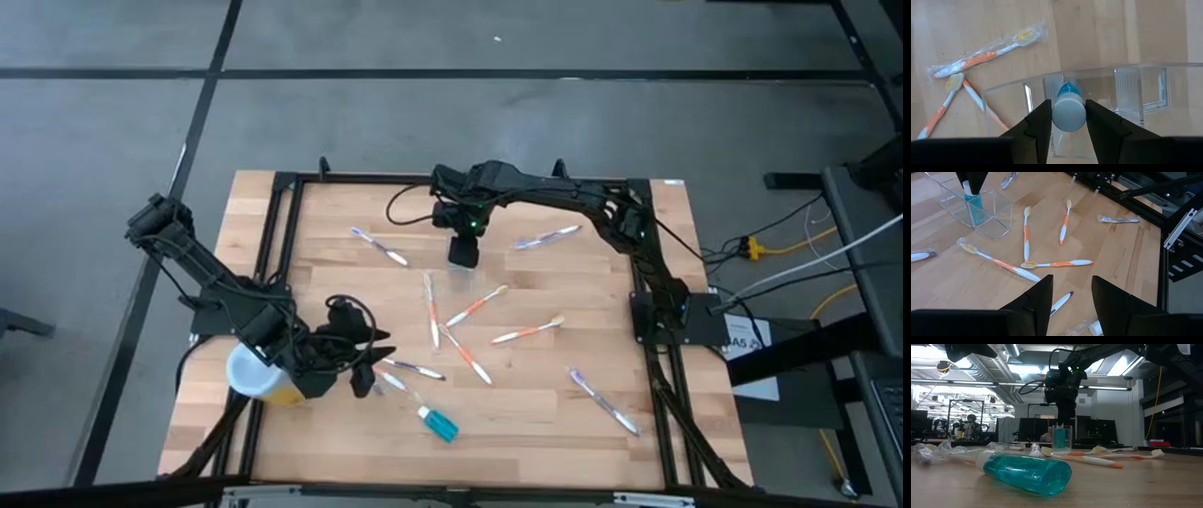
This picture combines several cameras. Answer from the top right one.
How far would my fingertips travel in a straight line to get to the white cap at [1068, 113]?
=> The fingertips are 2.0 cm from the white cap at [1068, 113].
